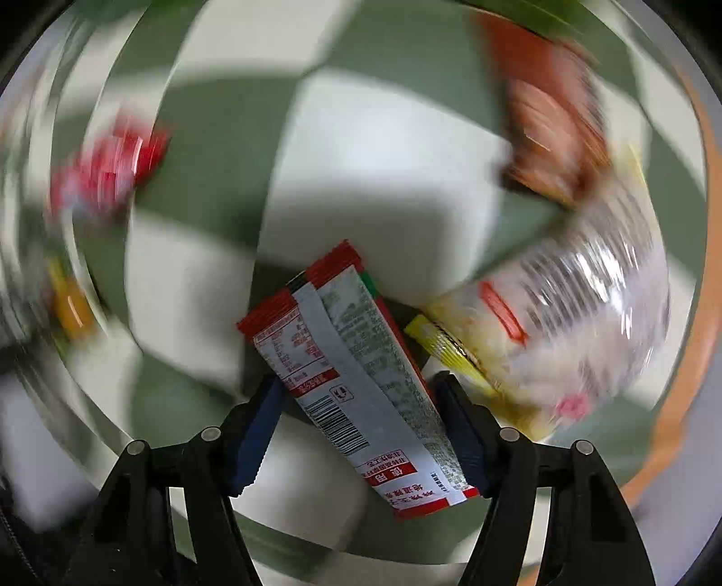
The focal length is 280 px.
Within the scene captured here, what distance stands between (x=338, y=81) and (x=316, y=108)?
0.01 meters

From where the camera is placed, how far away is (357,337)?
0.311 feet

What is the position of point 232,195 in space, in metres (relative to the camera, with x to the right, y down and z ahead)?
(-0.046, -0.040, 0.090)

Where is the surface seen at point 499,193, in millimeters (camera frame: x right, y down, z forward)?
(51, -40, 85)

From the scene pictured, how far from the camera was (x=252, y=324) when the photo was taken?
0.10 metres

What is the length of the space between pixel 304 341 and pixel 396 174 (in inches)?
2.58

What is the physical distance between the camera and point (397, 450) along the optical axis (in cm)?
10.1

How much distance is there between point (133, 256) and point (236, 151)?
0.247 ft

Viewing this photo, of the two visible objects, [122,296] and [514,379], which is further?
[122,296]

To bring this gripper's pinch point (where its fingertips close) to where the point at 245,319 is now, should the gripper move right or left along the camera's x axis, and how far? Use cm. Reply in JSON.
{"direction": "left", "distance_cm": 4.4}

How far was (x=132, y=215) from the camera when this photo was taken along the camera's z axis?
0.314ft

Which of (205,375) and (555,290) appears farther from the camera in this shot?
(205,375)

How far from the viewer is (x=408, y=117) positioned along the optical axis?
0.255 feet

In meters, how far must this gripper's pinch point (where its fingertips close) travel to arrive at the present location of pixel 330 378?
0.03

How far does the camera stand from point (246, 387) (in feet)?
0.37

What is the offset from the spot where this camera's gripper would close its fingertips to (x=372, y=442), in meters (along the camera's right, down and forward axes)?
(0.004, 0.019, -0.026)

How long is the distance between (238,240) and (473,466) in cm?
11.3

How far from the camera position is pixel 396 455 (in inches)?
3.99

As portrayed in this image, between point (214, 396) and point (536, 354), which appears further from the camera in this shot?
point (214, 396)

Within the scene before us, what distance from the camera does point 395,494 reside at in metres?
0.11

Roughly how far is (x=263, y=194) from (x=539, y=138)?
4.08 inches

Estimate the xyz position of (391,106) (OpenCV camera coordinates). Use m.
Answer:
(0.012, -0.068, 0.077)

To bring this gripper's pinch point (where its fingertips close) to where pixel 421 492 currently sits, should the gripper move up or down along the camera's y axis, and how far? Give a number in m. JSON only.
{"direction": "down", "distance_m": 0.048}

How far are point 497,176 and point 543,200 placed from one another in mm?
22

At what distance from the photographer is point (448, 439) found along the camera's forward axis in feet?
0.31
